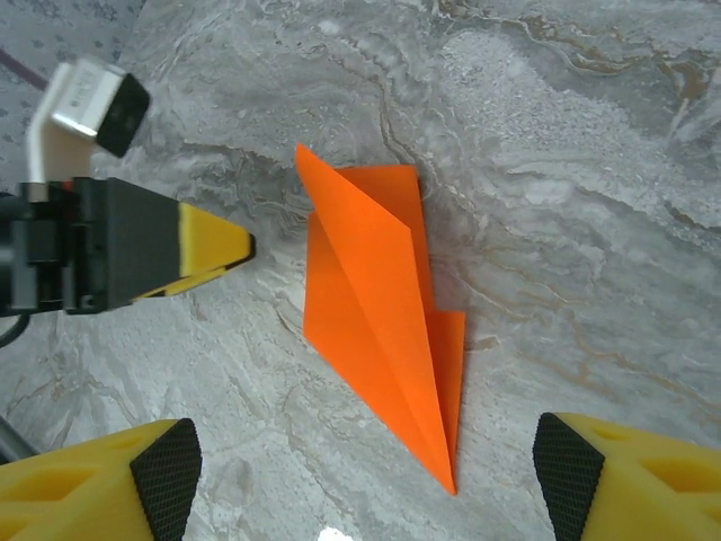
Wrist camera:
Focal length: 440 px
Estimate the distance between the camera and the spot at pixel (381, 291). Tell me briefly.
The camera is 23.5 centimetres from the spot at pixel (381, 291).
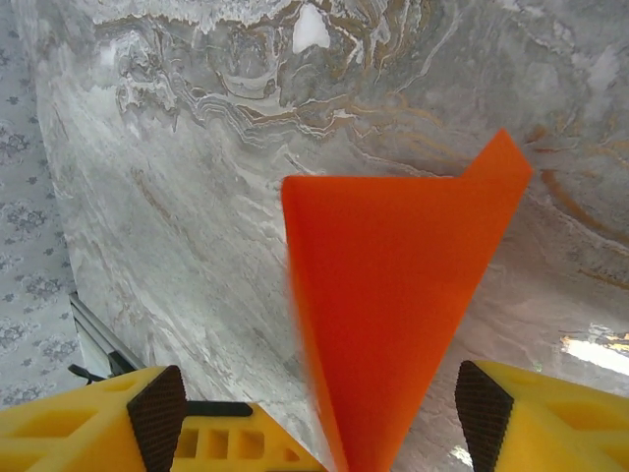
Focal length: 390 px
Estimate the distance between the camera and the spot at pixel (234, 164). Tell me briefly.
The camera is 21.4 centimetres from the spot at pixel (234, 164).
